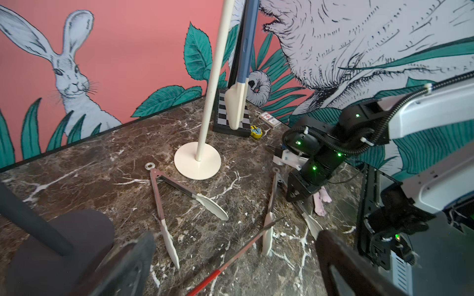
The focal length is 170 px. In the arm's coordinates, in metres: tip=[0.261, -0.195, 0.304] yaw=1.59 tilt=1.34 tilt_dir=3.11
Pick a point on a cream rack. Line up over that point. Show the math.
Cream rack: pixel (213, 84)
Where the gripper would land: below the image
Gap right in the image: about -0.033 m
Gap up in the image: about 0.304 m
Image right, in the arm's axes = (cos(yaw), sin(yaw)) = (cos(1.59), sin(1.59)) = (-0.019, 1.000)
Image up, in the arm's axes = (-sin(yaw), cos(yaw)) = (-1.000, -0.019)
Move = gap right * image right + gap up * image up = -0.033 * (-0.019, 1.000) + 0.304 * (-1.000, -0.019) = (-0.303, -0.039) m
New position = tip + move = (0.261, -0.195) + (-0.303, -0.039) = (-0.042, -0.234) m
Length of the move = sqrt((-0.303)^2 + (-0.039)^2) = 0.305 m
Lined up before the move (within 0.02 m)? 0.305 >= 0.02, so no
